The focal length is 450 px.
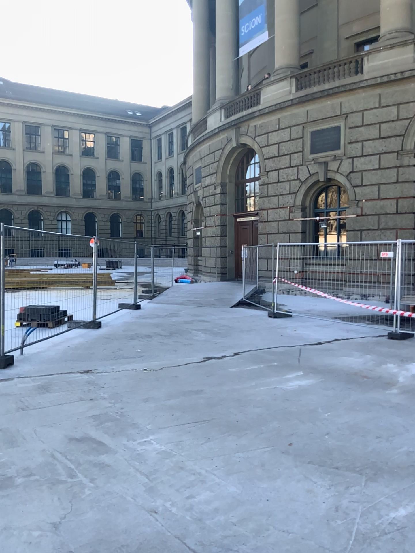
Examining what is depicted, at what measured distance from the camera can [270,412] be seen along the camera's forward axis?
449cm

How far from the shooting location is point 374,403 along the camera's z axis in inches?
186

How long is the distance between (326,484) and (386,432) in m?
1.18

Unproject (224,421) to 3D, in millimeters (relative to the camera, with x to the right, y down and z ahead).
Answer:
(170, 1412, 4242)

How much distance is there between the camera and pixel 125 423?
414 cm

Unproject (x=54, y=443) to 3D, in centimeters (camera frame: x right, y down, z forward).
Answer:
(-124, 140, 368)

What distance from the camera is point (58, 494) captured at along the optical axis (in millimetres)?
2900

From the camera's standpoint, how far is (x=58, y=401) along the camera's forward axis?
466 cm

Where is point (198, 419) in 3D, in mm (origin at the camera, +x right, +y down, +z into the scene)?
(-73, 1406, 4285)

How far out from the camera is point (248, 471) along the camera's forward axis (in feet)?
10.7

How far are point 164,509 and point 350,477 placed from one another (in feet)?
4.42

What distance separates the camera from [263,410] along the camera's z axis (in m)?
4.55

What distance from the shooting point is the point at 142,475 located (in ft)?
10.4

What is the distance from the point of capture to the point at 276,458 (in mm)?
3484
